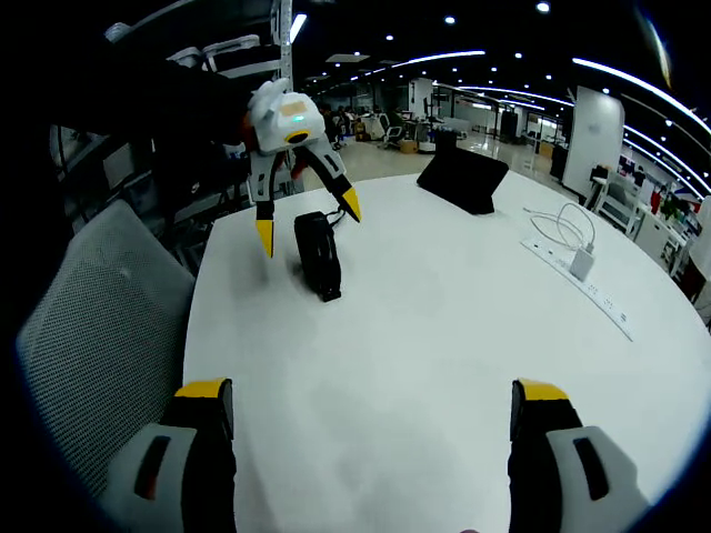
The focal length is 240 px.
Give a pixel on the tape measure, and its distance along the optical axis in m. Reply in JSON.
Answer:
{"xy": [320, 252], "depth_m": 0.274}

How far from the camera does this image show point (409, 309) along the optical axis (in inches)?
10.89

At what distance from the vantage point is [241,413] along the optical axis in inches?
6.90

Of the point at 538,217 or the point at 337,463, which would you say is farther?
the point at 538,217

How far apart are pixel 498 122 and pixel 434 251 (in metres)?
6.651

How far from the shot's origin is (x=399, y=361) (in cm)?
22.3

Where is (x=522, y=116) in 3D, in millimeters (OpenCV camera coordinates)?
(4167, -4133, 4135)

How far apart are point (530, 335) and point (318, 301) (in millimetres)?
271

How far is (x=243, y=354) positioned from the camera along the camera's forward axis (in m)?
0.230

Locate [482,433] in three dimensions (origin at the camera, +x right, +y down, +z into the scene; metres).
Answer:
(0.104, 0.143, 0.154)

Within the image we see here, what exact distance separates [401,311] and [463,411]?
0.449 feet

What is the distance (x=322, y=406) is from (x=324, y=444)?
37mm

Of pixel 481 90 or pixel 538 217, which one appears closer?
pixel 538 217

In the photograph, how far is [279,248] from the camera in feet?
1.299

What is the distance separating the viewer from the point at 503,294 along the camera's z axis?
285 millimetres

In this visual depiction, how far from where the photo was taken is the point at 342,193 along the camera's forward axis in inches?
11.41

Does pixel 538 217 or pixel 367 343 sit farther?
pixel 538 217

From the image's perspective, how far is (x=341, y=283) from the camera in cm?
31.6
